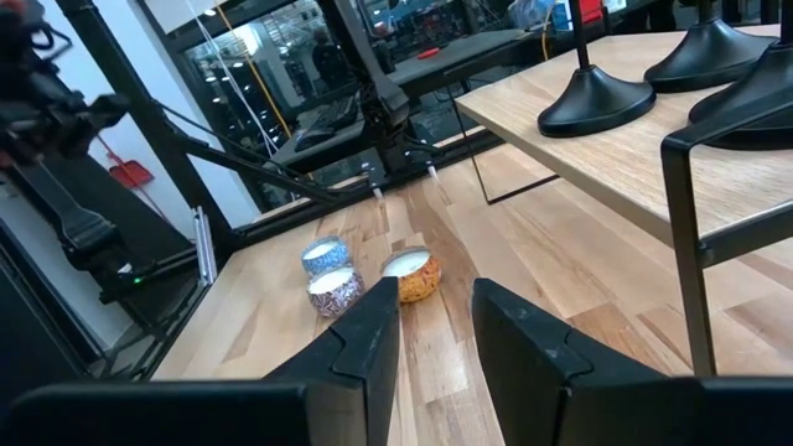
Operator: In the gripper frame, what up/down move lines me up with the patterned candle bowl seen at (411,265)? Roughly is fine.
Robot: The gripper should go 13 centimetres down.
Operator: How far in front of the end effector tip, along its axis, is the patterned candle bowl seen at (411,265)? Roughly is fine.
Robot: Looks like 27 centimetres.
